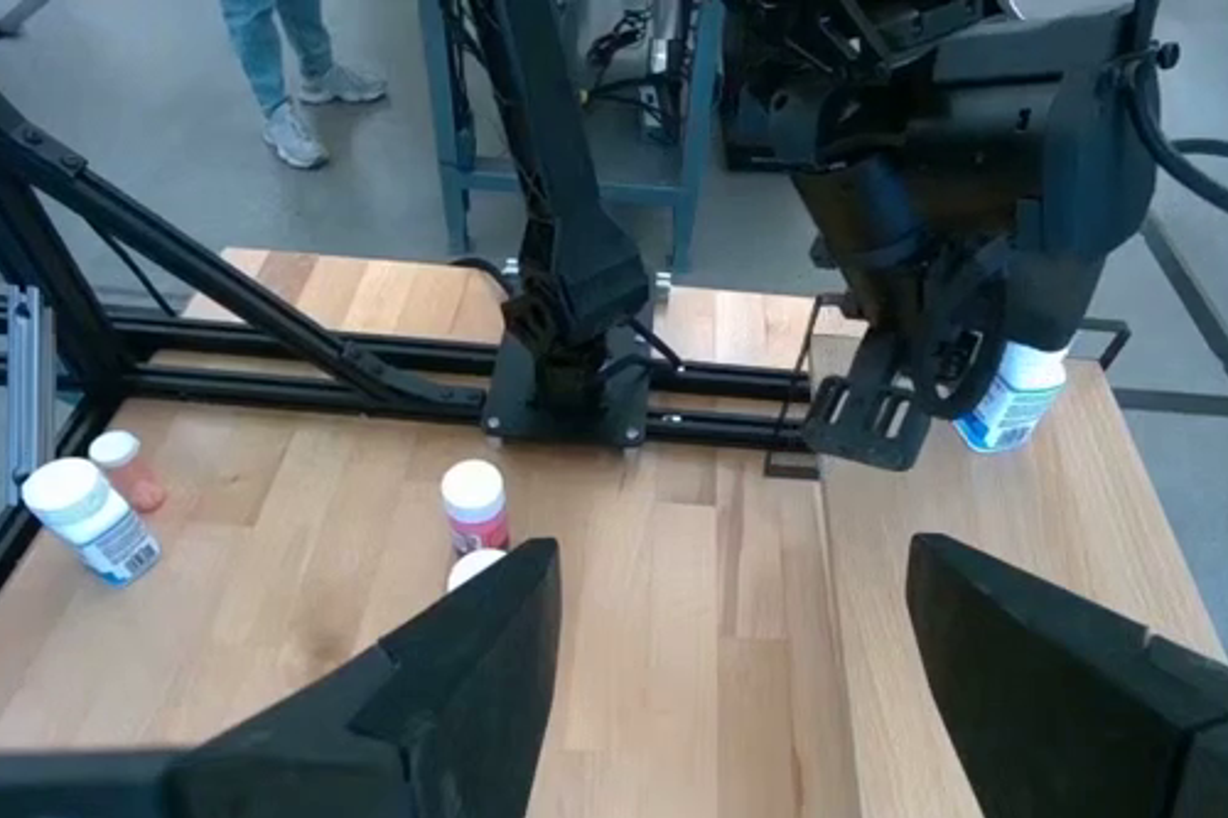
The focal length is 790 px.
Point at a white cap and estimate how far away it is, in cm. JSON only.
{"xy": [114, 450], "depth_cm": 51.8}
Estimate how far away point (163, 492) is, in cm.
56.8
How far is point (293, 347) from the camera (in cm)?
57.4
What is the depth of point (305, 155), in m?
2.001
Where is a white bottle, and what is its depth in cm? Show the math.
Location: (74, 502)
Edges: (42, 467), (144, 569)
Span in the image = √((144 - 42)² + (569 - 467)²) = 144 px
Real span ≈ 8.9 cm
Depth = focal length × real span / span in the image = 790 × 8.9 / 144 = 48.8 cm
